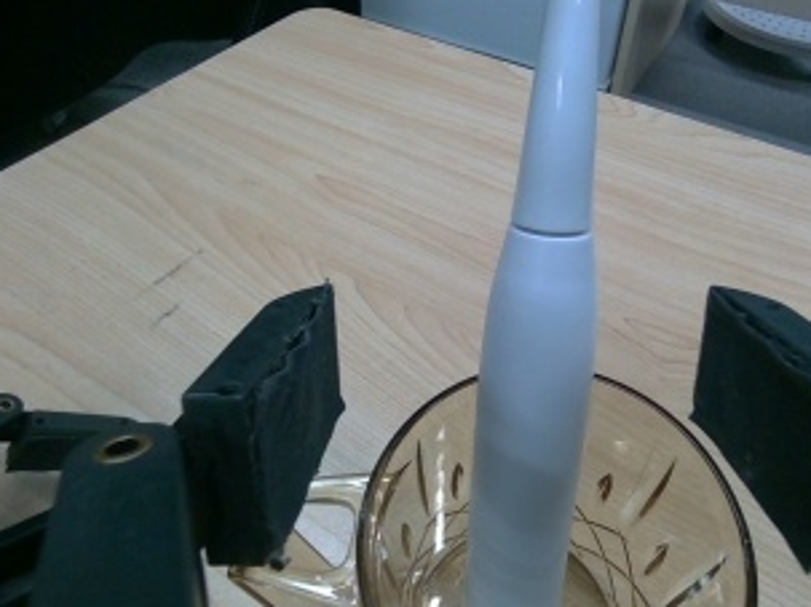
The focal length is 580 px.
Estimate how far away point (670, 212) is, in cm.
32.9
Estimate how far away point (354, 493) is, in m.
0.223
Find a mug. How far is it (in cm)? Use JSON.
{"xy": [670, 479], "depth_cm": 13.4}
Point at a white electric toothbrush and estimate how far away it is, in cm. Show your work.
Pixel: (539, 338)
Edge pixels: (495, 282), (594, 290)
Apparent size = sqrt((594 - 495)^2 + (290 - 282)^2) = 99 px
Physical size ≈ 1.9 cm
Distance = focal length * physical size / apparent size = 580 * 1.9 / 99 = 11.1 cm
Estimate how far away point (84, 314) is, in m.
0.273
